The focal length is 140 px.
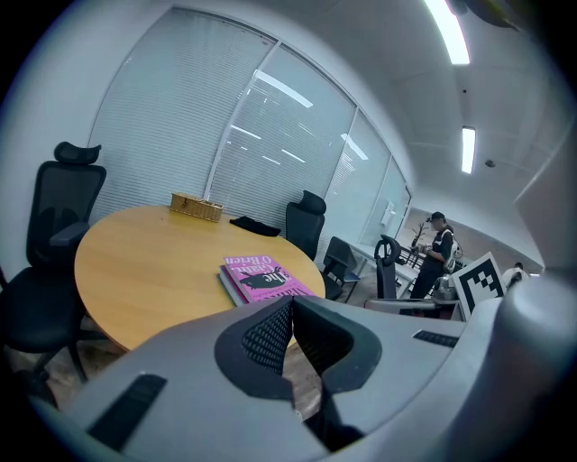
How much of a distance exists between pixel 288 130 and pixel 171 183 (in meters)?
0.95

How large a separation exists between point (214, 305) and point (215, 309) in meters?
0.01

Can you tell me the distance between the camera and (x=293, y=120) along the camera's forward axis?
3.114ft

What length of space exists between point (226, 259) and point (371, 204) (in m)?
2.22

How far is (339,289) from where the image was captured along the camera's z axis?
3.556 ft

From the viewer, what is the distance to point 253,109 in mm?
786

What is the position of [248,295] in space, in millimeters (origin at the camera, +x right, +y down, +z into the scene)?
(-79, 127, 243)

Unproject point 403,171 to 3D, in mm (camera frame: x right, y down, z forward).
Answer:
(2339, -1195, 2189)

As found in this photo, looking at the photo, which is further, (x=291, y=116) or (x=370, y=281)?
(x=370, y=281)

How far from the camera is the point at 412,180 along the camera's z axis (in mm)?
2623

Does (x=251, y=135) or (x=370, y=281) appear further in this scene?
(x=370, y=281)

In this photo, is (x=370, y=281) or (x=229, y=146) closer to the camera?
(x=229, y=146)

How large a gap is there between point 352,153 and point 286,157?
879mm

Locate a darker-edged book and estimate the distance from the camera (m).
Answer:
(225,281), 0.307 m

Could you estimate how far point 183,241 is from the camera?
0.41 meters

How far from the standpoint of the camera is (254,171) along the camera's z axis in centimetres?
97.4

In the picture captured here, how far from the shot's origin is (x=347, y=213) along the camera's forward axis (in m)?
1.67

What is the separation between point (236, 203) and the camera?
39.09 inches
